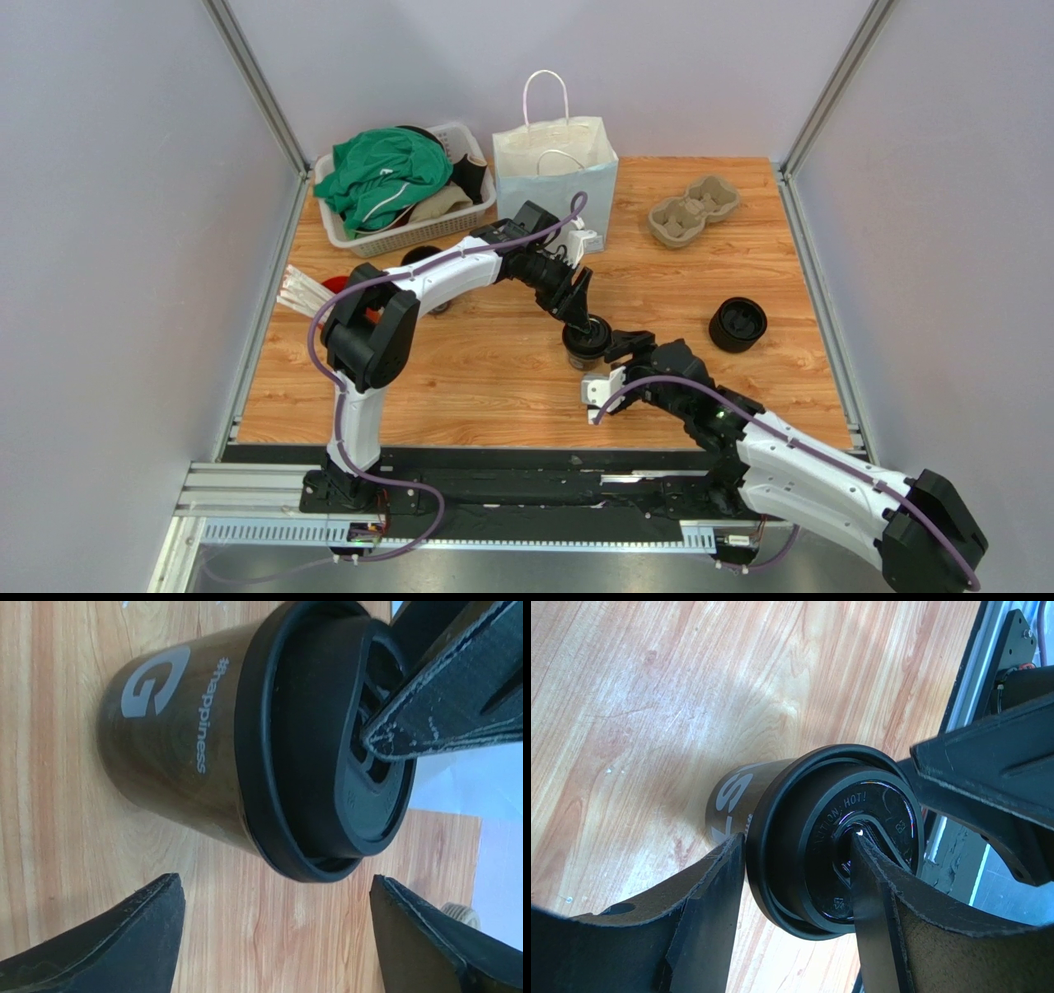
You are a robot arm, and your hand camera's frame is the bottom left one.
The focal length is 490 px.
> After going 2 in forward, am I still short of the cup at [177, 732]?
no
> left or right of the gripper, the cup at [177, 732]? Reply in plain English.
Relative to the end effector, the cup at [177, 732] falls on the left.
